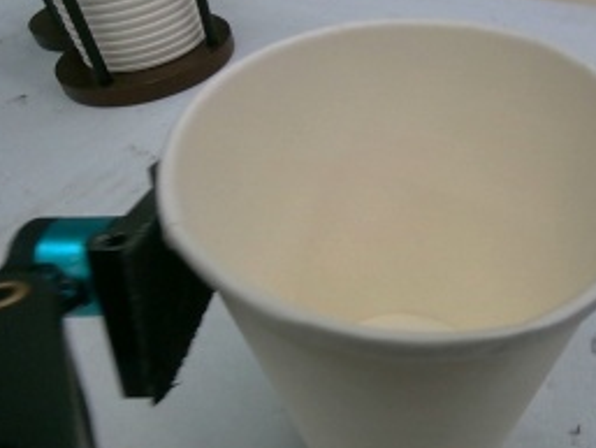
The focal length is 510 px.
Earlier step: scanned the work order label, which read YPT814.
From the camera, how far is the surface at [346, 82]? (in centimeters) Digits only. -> 9.8
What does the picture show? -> A close-up of an empty white cup beside a black and teal gripper part, with a coil of white cord on a brown base behind it on a pale surface.
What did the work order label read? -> The work order label read YPT814.
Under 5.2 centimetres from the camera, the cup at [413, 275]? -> nope
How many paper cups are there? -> Just one
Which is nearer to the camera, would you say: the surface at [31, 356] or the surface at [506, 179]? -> surface at [31, 356]
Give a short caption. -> White cup beside a robot gripper
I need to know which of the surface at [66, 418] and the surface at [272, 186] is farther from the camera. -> surface at [272, 186]
